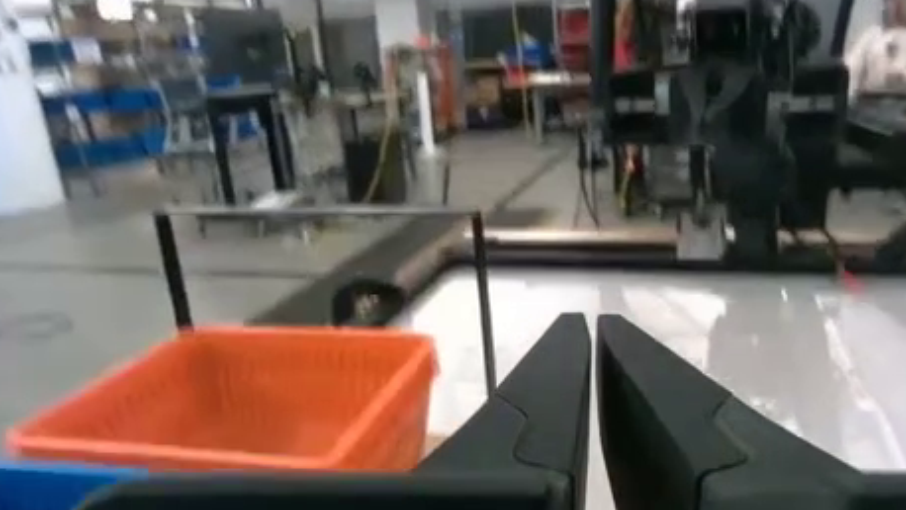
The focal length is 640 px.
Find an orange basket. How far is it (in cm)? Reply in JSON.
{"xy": [240, 400], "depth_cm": 36.2}
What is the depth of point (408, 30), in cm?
442.8
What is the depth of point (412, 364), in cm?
31.7
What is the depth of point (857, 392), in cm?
46.8
